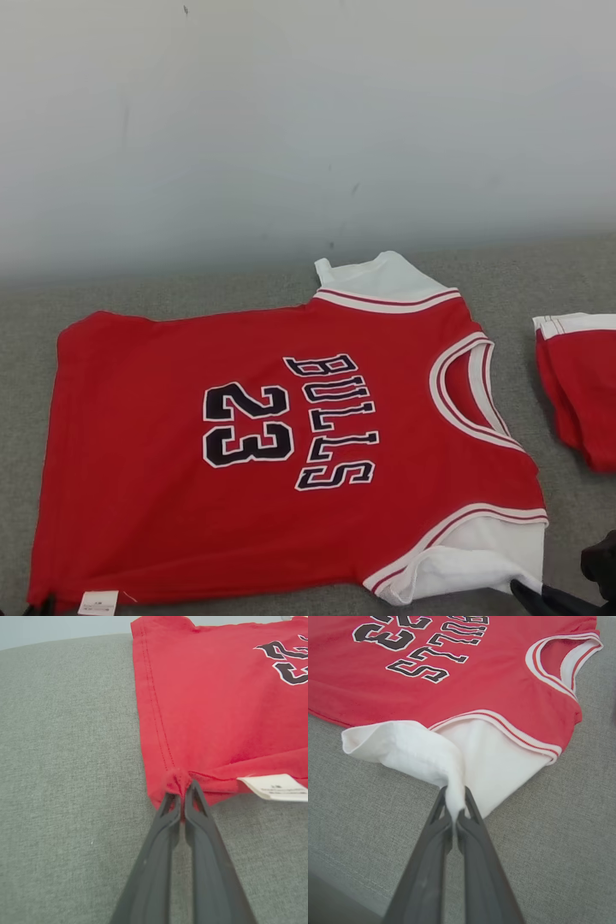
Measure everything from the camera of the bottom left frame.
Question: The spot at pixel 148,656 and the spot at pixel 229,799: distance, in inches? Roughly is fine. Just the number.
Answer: 7

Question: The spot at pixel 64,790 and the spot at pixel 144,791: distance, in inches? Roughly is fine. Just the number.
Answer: 2

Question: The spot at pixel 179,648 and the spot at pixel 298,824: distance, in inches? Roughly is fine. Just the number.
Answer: 8

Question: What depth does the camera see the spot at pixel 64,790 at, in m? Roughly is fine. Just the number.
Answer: 0.15

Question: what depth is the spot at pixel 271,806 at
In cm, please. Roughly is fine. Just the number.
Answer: 12

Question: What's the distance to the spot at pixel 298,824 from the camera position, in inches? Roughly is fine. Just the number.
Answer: 5

